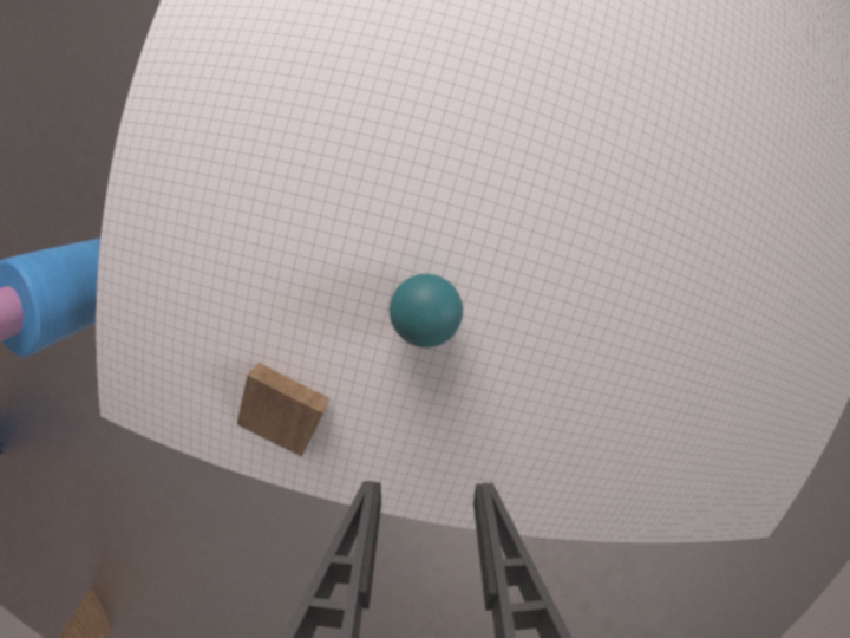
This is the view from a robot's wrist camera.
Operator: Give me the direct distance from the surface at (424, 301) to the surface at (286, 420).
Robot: approx. 0.132 m
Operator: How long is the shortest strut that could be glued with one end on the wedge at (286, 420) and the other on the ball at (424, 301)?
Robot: approx. 0.072 m
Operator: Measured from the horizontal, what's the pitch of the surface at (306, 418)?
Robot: approx. 21°
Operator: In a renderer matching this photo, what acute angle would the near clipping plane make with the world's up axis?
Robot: approx. 74°
